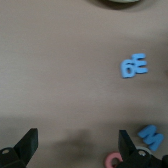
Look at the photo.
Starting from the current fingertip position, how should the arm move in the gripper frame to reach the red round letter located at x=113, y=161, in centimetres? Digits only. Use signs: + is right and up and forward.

(5.3, -6.9, 5.5)

